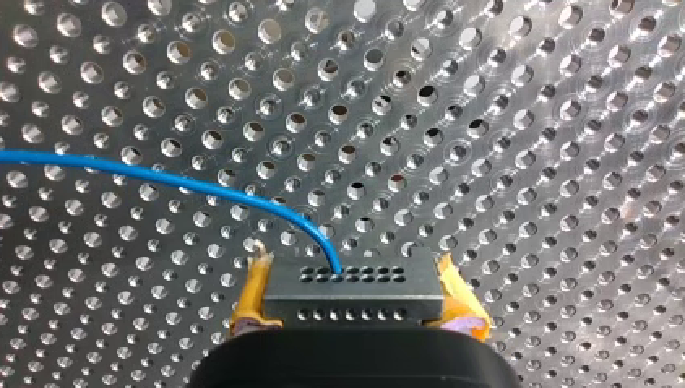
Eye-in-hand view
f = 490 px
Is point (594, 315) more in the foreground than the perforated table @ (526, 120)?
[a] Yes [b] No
[b] No
